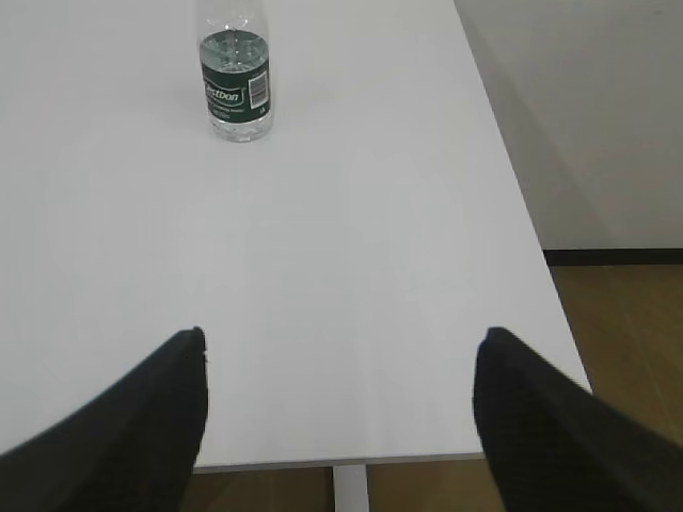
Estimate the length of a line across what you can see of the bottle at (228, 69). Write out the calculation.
True size ≈ 5.3 cm
Edge pixels: (202, 72), (269, 67)
Size in the image = √((269 - 202)² + (72 - 67)²) = 67 px
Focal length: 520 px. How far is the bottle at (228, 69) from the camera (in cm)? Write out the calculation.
Distance = focal length · true size / size in the image = 520 · 5.3 / 67 = 41.1 cm
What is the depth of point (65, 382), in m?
0.34
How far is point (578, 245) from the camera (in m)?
1.27
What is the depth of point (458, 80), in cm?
55.2
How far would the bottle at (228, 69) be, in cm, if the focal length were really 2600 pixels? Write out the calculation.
Distance = focal length · true size / size in the image = 2600 · 5.3 / 67 = 205.7 cm
